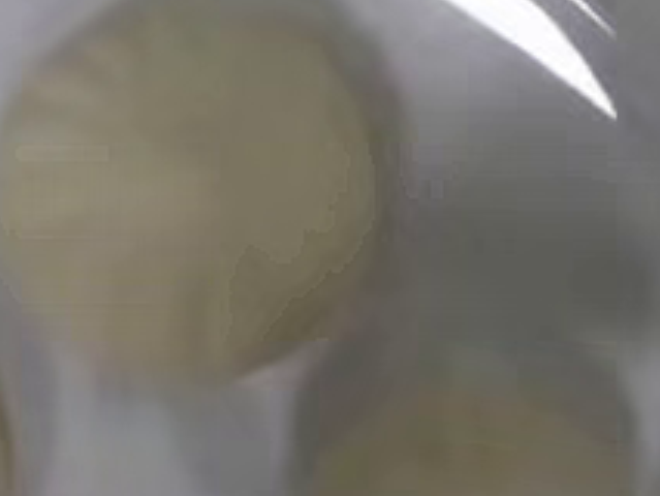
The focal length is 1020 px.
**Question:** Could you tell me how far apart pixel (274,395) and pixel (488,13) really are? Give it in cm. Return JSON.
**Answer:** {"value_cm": 9.9}

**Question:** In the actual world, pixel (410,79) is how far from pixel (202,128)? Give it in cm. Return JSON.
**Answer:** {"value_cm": 5.1}

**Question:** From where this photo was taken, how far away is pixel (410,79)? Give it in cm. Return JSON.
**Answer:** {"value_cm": 23.3}

